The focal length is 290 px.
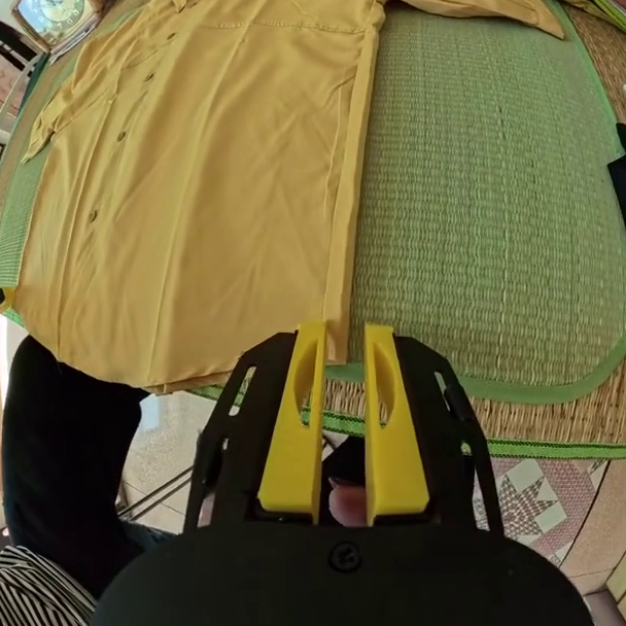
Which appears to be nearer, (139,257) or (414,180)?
(414,180)

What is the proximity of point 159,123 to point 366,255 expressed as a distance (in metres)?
0.297

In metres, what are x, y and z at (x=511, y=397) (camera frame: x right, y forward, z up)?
(0.144, 0.172, -0.061)

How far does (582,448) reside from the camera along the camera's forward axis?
153 millimetres

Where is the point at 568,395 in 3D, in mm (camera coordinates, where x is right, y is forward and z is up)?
(196, 159, -61)

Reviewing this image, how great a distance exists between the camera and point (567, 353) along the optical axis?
162mm

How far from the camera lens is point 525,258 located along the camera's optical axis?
17.8 cm

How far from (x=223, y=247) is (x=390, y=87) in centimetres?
21.7

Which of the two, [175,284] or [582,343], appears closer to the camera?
[582,343]

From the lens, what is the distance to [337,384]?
0.692 ft

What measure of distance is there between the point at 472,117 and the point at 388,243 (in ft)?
0.485

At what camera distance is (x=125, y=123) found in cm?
30.0

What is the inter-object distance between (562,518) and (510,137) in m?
1.205

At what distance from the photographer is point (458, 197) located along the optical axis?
19.8cm

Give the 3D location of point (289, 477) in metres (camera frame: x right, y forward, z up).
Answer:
(-0.006, 0.062, -0.039)

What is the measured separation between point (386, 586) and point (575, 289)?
0.241 metres

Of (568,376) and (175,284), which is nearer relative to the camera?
(568,376)

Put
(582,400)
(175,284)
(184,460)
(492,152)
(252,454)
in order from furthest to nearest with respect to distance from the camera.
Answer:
(184,460), (175,284), (492,152), (582,400), (252,454)

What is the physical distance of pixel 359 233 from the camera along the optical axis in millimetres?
218

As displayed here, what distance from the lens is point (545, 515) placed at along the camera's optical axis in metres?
0.618

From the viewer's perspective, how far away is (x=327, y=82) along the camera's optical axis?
227 mm

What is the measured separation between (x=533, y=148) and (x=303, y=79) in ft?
0.738

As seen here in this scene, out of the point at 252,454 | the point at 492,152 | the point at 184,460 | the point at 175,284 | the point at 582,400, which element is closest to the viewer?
the point at 252,454
